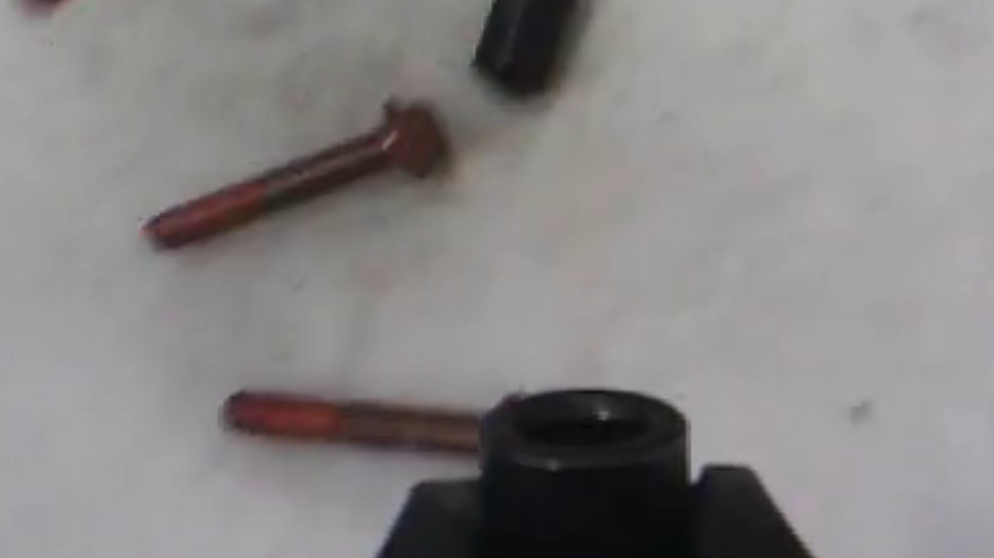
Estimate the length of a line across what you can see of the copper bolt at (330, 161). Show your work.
Actual span: about 6.0 cm
Opposite edges: (174, 207), (442, 129)
Span in the image = sqrt((442 - 174)^2 + (207 - 129)^2) = 279 px
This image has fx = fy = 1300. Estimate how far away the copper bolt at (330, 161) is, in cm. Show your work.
Depth = focal length * actual span / span in the image = 1300 * 6.0 / 279 = 28.0 cm
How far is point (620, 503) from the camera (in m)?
0.10
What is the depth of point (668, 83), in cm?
26.5
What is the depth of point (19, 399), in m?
0.28
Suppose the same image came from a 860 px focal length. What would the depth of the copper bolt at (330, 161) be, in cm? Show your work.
Depth = focal length * actual span / span in the image = 860 * 6.0 / 279 = 18.5 cm
